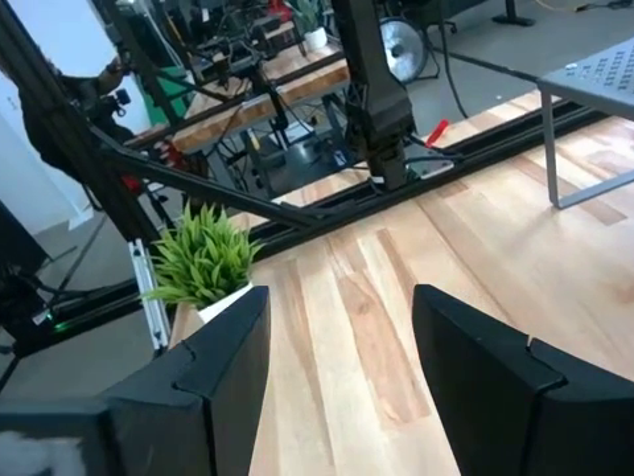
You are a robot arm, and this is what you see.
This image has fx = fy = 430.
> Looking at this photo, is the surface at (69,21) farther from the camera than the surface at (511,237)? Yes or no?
Yes
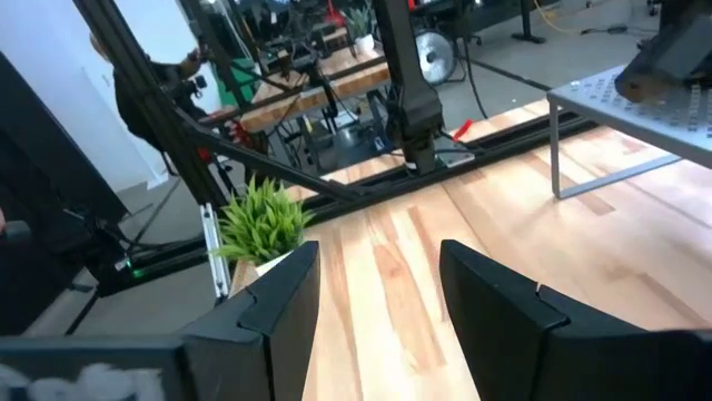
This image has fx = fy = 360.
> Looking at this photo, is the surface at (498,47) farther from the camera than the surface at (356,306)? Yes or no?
Yes
